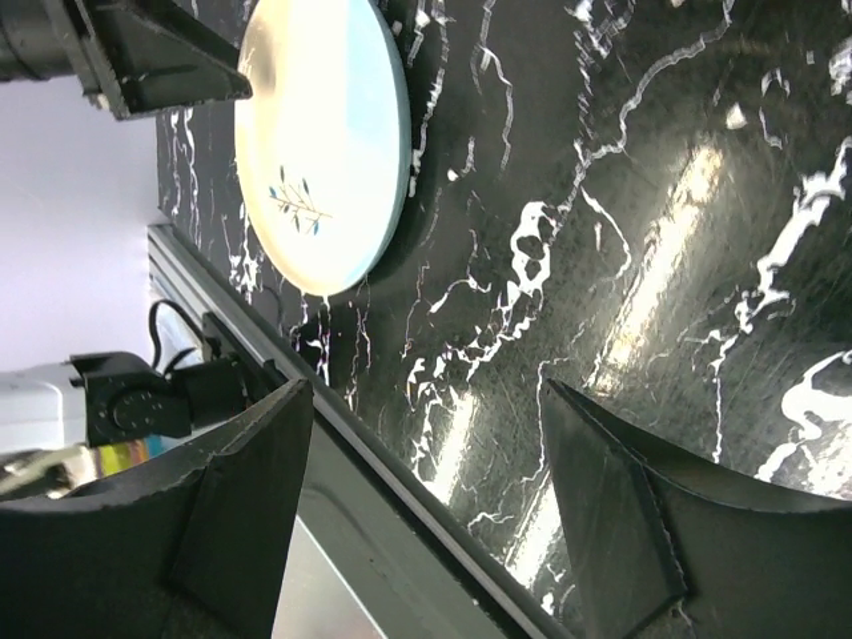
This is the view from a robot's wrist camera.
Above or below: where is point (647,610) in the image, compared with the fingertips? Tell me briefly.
In the image, point (647,610) is below the fingertips.
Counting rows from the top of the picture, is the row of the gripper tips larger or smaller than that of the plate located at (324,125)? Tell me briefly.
The row number is larger for the gripper tips.
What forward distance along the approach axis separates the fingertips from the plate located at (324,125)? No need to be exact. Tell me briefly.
I'd say 25 centimeters.
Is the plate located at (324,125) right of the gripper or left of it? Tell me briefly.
The plate located at (324,125)? left.
